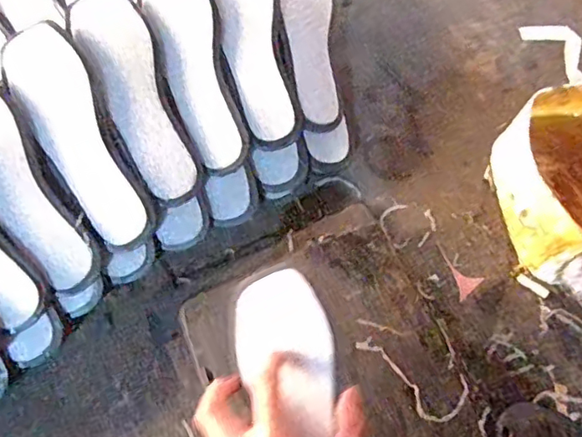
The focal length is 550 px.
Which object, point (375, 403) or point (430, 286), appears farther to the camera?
point (430, 286)

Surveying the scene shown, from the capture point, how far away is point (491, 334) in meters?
0.613

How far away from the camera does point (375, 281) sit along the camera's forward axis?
59.5 centimetres

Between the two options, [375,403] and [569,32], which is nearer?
[375,403]

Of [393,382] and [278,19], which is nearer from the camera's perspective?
[393,382]

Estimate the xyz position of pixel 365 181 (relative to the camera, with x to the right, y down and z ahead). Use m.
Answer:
(0.090, -0.045, 0.667)

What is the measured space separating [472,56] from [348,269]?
35.9 cm

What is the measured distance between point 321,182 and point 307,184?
1.9 cm

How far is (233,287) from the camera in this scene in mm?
593

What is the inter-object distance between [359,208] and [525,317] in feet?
0.726

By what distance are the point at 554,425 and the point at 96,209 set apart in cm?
51.1

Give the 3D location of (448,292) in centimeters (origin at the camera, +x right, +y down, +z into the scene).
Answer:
(17.8, 8.3, 62.8)

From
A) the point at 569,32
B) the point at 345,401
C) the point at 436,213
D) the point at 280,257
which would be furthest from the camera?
the point at 569,32

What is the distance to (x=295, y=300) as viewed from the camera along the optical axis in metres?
0.495

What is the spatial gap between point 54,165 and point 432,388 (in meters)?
0.441

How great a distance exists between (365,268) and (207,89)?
260mm

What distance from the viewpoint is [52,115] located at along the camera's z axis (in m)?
0.555

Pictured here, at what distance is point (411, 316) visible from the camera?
1.932 ft

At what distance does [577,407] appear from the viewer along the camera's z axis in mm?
591

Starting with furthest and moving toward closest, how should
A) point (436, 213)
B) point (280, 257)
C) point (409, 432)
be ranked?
point (436, 213) → point (280, 257) → point (409, 432)

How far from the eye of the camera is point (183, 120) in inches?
23.36

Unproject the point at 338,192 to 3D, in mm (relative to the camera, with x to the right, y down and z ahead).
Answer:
(55, -30, 645)

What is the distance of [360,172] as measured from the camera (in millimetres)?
669
